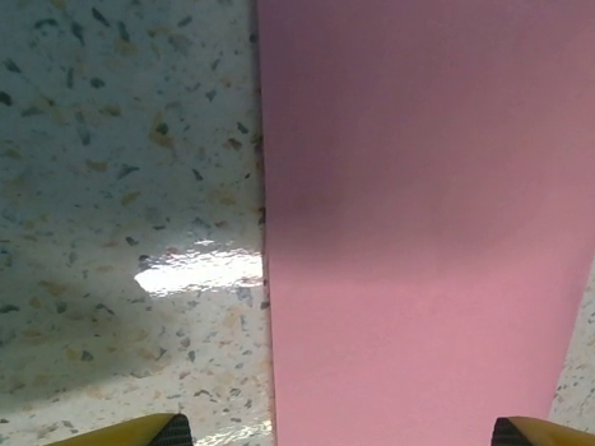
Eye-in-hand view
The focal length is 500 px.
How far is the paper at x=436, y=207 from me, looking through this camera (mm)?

~118 mm

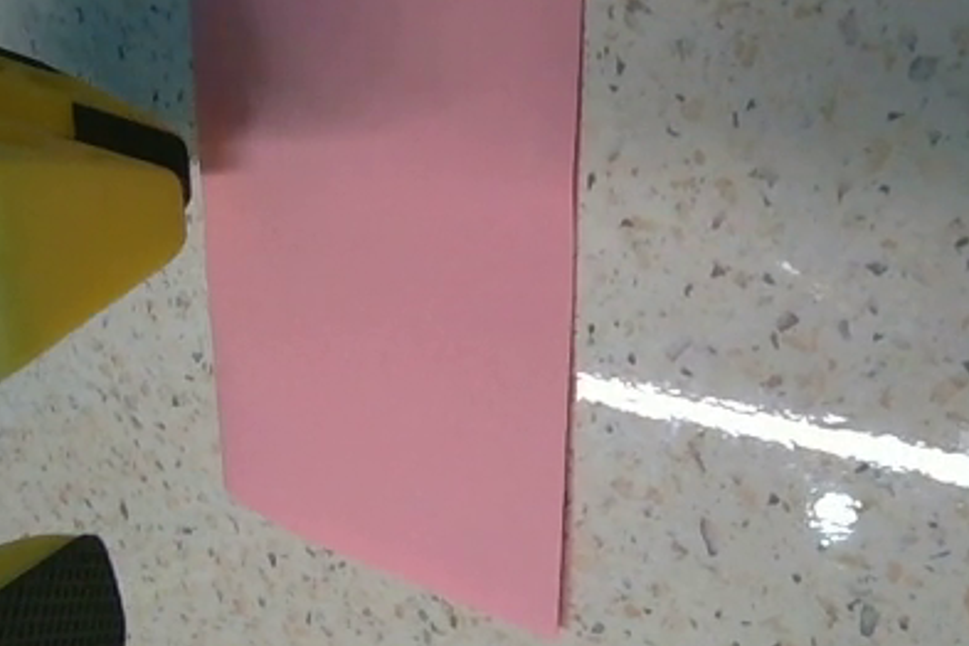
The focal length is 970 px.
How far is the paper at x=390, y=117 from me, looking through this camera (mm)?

~177 mm

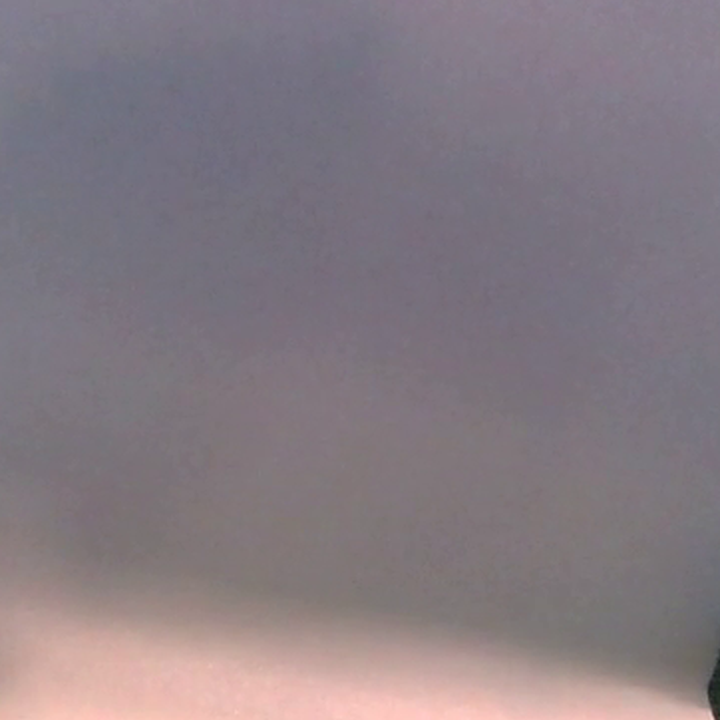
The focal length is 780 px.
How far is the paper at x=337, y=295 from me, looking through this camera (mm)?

~80 mm

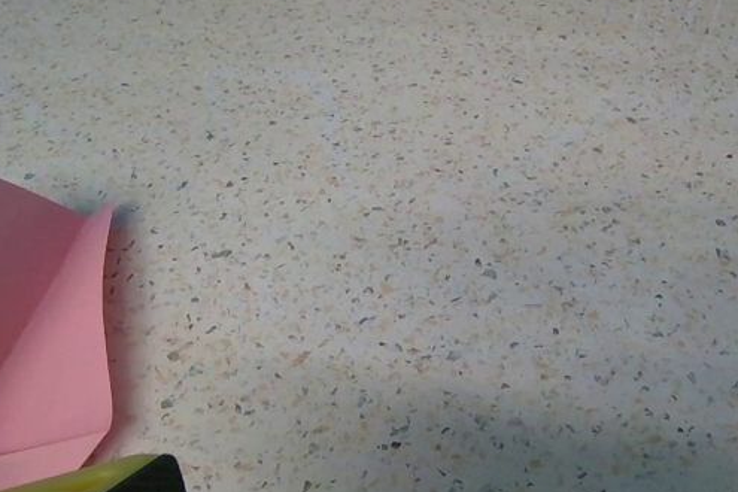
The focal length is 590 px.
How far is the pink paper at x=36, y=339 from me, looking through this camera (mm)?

~199 mm

